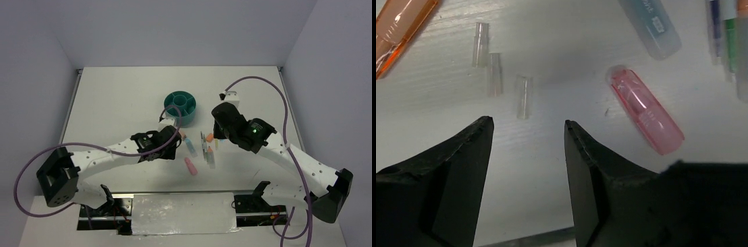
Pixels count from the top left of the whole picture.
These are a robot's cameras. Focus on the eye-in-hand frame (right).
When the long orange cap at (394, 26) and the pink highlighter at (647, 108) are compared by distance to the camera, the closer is the long orange cap.
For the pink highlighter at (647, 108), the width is 25 millimeters.
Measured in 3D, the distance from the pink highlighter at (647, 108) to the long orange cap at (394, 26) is 198 millimeters.
